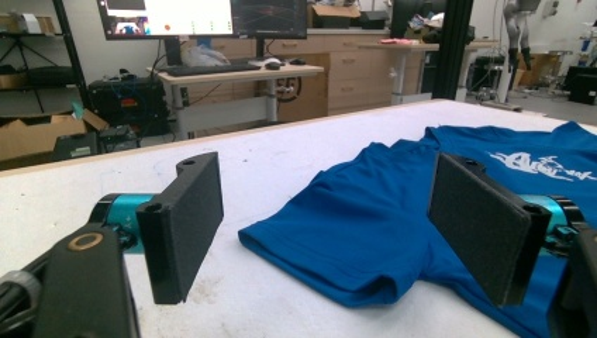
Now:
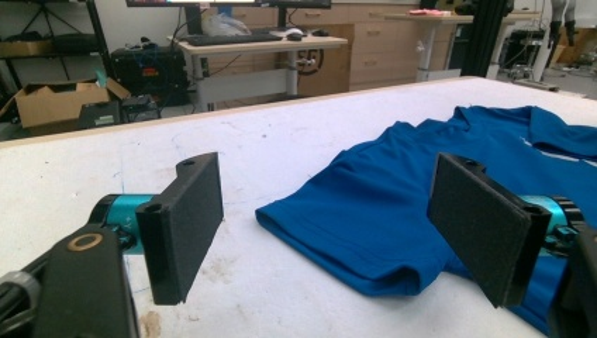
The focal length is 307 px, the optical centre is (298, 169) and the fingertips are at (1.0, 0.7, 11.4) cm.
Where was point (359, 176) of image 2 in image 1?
[337, 194]
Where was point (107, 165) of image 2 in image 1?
[87, 194]
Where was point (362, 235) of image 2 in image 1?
[342, 250]
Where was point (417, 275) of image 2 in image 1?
[394, 284]
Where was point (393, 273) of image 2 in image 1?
[371, 284]
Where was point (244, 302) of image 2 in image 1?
[229, 320]
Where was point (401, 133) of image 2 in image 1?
[376, 153]
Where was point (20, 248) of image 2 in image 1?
out of view
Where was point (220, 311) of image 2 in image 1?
[205, 331]
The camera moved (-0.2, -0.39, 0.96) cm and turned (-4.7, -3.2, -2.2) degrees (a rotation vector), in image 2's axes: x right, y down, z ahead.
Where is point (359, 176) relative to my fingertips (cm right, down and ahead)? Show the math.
Match in image 1: (337, 194)
Lens distortion: small
Corrected for the turn = (337, 194) rotated by (4.7, 3.2, 2.2) degrees = (354, 171)
Shift in x = 354 - 359 = -5 px, too small to triangulate
Estimated depth ≈ 24.3 cm
Right of the camera = (x - centre x) · depth / focal length = (359 - 298) · 24.3 / 307 = 4.8 cm
Down from the camera = (y - centre y) · depth / focal length = (176 - 169) · 24.3 / 307 = 0.6 cm
From the fingertips = (right, down, depth) - fingertips = (4.8, 0.6, 24.3) - (1.0, 0.7, 11.4) = (3.8, -0.1, 12.9) cm
Would closing now pinch that exact spot? no
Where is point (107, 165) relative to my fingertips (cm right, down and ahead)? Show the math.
Match in image 1: (87, 194)
Lens distortion: small
Corrected for the turn = (87, 194) rotated by (4.7, 3.2, 2.2) degrees = (111, 161)
Shift in x = 111 - 107 = 4 px, too small to triangulate
Estimated depth ≈ 28.3 cm
Right of the camera ≈ -17.8 cm
Down from the camera ≈ -0.3 cm
From the fingertips = (right, down, depth) - fingertips = (-17.8, -0.3, 28.3) - (1.0, 0.7, 11.4) = (-18.8, -1.0, 16.9) cm
Would closing now pinch that exact spot? no
